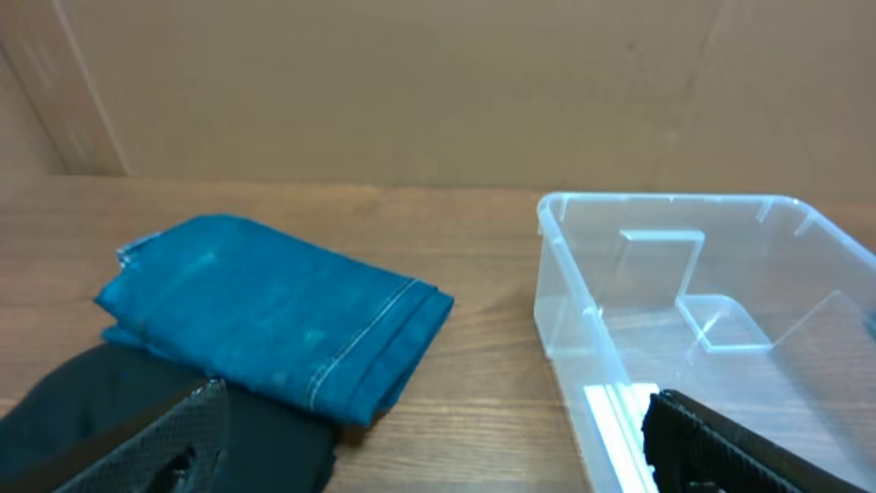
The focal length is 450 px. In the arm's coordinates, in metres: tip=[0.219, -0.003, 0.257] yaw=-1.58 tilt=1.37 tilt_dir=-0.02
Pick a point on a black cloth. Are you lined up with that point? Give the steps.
Black cloth: pixel (114, 381)
Where the gripper would land if lowered straight down: below the picture
Gap right in the picture ~ -0.243 m
Gap up in the picture ~ 0.154 m
Picture right, in the arm's axes = (cos(yaw), sin(yaw)) = (cos(-1.58), sin(-1.58)) = (-0.009, -1.000)
Picture up, in the arm's axes = (-sin(yaw), cos(yaw)) = (1.000, -0.009)
Move = gap right * picture right + gap up * picture up = -0.243 * (-0.009, -1.000) + 0.154 * (1.000, -0.009) = (0.156, 0.242) m
Goal = tip + move = (0.219, -0.003) + (0.156, 0.242) = (0.375, 0.239) m
Distance to move = sqrt(0.156**2 + 0.242**2) = 0.288 m
Lined up (within 0.02 m)? 0.288 >= 0.02, so no
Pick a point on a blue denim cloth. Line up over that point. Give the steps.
Blue denim cloth: pixel (296, 322)
Where the gripper would land if lowered straight down: below the picture
Gap right in the picture ~ -0.113 m
Gap up in the picture ~ 0.215 m
Picture right, in the arm's axes = (cos(yaw), sin(yaw)) = (cos(-1.58), sin(-1.58)) = (-0.009, -1.000)
Picture up, in the arm's axes = (-sin(yaw), cos(yaw)) = (1.000, -0.009)
Move = gap right * picture right + gap up * picture up = -0.113 * (-0.009, -1.000) + 0.215 * (1.000, -0.009) = (0.216, 0.111) m
Goal = tip + move = (0.219, -0.003) + (0.216, 0.111) = (0.435, 0.108) m
Distance to move = sqrt(0.216**2 + 0.111**2) = 0.243 m
Lined up to begin with (within 0.02 m)? 0.243 >= 0.02, so no
